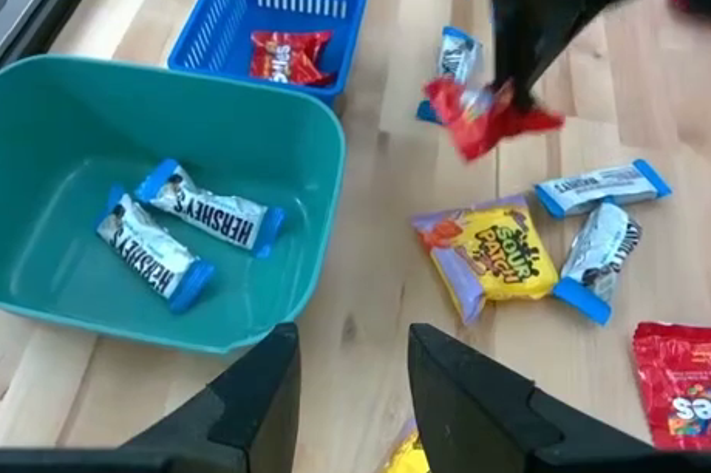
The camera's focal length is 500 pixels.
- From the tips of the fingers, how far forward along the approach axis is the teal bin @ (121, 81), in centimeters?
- Roughly 20.6 cm.
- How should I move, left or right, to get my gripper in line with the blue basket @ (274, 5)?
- Left.
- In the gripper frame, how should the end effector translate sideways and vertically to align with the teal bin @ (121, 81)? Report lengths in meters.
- 0.119 m to the left, 0.053 m up.
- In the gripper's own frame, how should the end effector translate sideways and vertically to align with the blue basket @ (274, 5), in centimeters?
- 4.1 cm to the left, 11.0 cm up.
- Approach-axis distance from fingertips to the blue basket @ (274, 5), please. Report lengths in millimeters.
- Roughly 362 mm.
